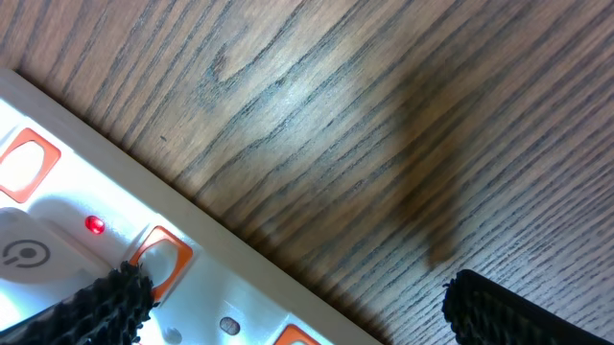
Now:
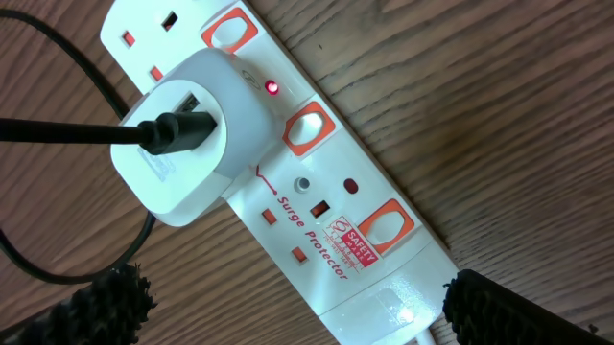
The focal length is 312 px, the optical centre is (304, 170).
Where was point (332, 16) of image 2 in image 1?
[164, 99]
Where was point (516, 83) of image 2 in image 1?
[410, 135]
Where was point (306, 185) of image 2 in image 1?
[178, 337]
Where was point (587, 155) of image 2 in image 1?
[521, 206]
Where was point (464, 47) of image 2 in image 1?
[333, 103]
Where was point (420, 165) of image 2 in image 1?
[326, 255]
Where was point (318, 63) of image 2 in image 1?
[168, 159]
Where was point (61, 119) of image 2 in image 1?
out of view
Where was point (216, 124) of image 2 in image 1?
out of view
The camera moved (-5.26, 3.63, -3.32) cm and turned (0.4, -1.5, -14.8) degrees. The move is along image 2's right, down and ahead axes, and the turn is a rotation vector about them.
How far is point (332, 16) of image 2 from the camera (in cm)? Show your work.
In image 1: (164, 99)
Lens distortion: small
With the camera's turn undone = (164, 99) rotated by (-0.4, 1.5, 14.8) degrees = (196, 70)
Shift in x = 196 - 332 = -136 px
Pixels from centre = 196 - 304 = -108 px
Depth = (focal length * move right - pixels from centre * move ahead) / shift = (312 * (-5.26) - (-108) * (-3.32)) / (-136) = (-1641.12 - 358.56) / (-136) = -1999.68 / (-136) = 14.7 cm
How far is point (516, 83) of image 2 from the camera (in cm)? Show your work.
In image 1: (410, 135)
Lens distortion: small
With the camera's turn undone = (410, 135) rotated by (-0.4, 1.5, 14.8) degrees = (424, 166)
Shift in x = 424 - 516 = -92 px
Pixels from centre = 424 - 304 = 120 px
Depth = (focal length * move right - pixels from centre * move ahead) / shift = (312 * (-5.26) - 120 * (-3.32)) / (-92) = (-1641.12 - (-398.4)) / (-92) = -1242.72 / (-92) = 13.5 cm
